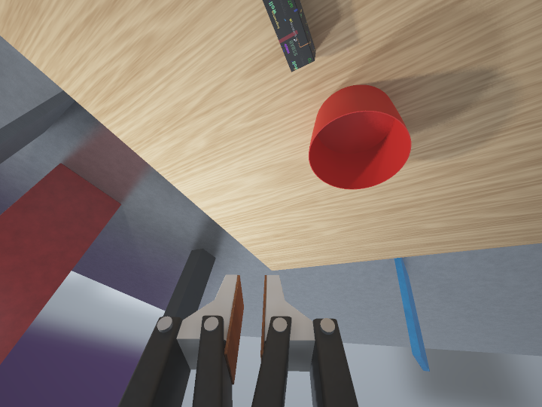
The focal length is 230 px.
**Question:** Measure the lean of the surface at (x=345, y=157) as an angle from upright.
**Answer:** 6°.

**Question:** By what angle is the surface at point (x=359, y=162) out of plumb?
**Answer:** 5°.

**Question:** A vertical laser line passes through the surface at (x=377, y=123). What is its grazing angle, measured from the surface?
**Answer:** 90°.

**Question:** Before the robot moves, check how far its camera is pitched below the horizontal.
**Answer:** 39°.

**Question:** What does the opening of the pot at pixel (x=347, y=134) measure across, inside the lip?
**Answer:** 5 inches.

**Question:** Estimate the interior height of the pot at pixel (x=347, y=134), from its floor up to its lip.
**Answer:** 3 inches.

